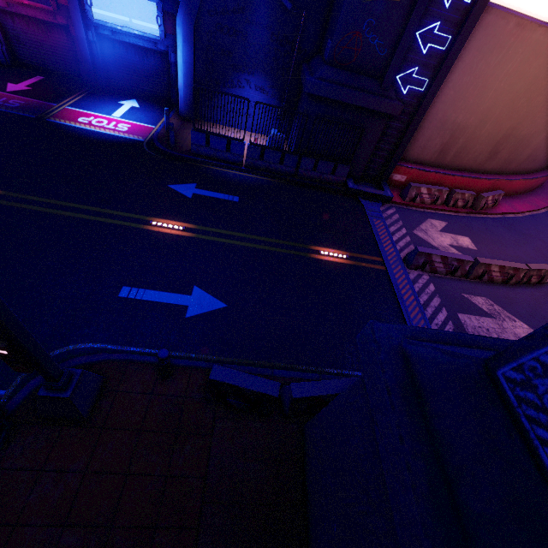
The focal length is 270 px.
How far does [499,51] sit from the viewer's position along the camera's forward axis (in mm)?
11797

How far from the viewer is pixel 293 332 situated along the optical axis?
26.0 ft

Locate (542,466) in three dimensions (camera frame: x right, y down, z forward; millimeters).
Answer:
(2013, 1441, 2055)

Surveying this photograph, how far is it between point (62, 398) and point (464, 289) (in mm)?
13052

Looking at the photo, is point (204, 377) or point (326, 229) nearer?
point (204, 377)

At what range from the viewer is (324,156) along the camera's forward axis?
14008mm

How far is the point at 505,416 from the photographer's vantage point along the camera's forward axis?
2.34 m

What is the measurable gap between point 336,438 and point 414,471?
89.3 inches

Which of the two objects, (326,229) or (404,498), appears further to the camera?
(326,229)

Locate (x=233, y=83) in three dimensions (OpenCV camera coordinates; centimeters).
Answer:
(-217, -1017, 1462)

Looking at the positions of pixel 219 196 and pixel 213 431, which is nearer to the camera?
pixel 213 431

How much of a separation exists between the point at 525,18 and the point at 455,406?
1652cm

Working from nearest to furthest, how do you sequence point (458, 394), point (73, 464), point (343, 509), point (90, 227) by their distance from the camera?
1. point (458, 394)
2. point (343, 509)
3. point (73, 464)
4. point (90, 227)

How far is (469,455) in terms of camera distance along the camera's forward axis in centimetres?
233

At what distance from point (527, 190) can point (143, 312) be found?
26.1m

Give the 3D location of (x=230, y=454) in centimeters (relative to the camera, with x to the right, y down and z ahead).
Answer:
(-87, 361, 549)

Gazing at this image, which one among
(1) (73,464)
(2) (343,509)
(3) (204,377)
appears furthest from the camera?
(3) (204,377)

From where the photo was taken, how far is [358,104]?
12.0m

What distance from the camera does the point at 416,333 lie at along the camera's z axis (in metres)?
3.39

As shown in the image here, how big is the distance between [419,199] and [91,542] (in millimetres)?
17199

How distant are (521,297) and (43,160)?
20120 millimetres

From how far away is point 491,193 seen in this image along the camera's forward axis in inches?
629

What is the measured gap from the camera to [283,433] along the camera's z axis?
19.5 ft
